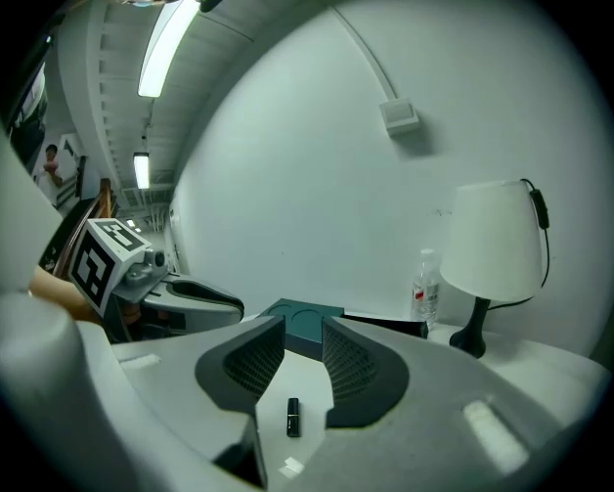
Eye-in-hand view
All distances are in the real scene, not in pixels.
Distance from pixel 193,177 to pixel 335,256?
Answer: Somewhere around 1.776m.
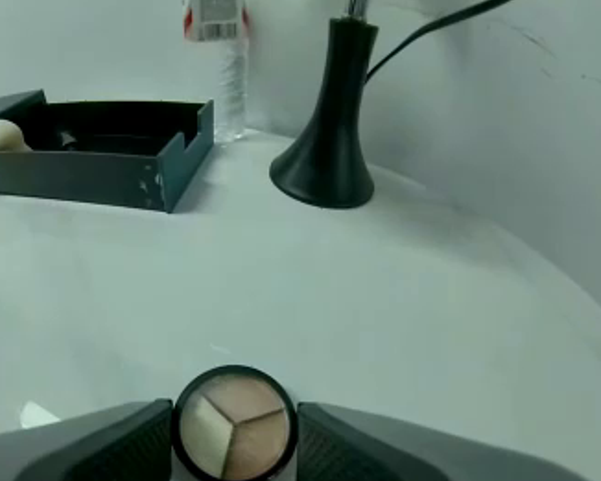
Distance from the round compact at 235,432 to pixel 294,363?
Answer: Somewhere around 0.050m.
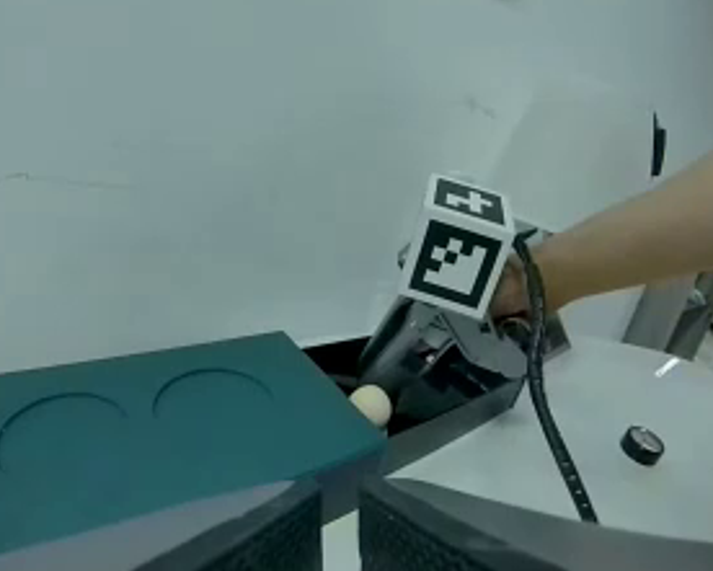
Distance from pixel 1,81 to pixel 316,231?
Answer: Somewhere around 0.323m.
